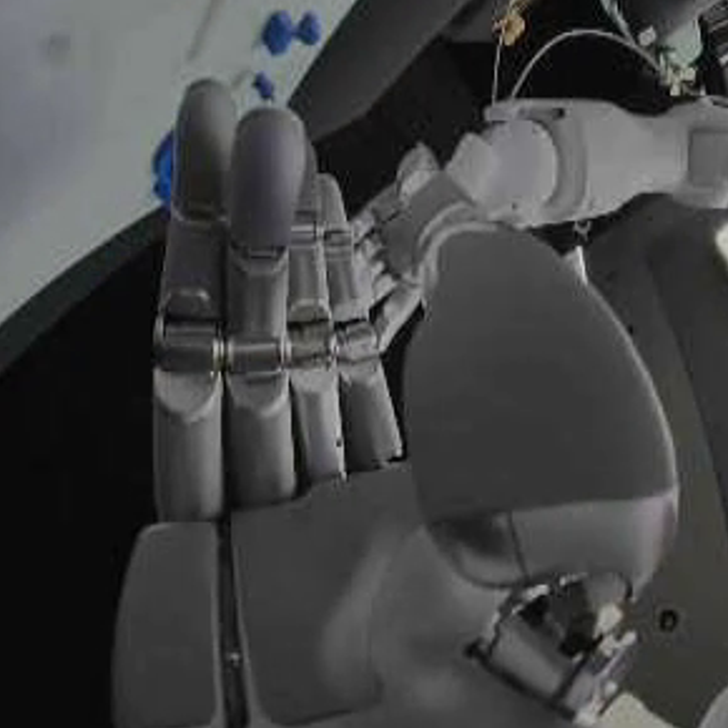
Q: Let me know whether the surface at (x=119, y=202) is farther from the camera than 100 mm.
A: Yes.
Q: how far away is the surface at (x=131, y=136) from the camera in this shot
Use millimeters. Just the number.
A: 171
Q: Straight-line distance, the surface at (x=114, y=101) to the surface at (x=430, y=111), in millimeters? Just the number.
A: 2220
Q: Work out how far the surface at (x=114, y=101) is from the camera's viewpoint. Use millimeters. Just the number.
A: 134
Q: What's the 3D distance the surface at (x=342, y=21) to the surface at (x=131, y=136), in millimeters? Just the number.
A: 221
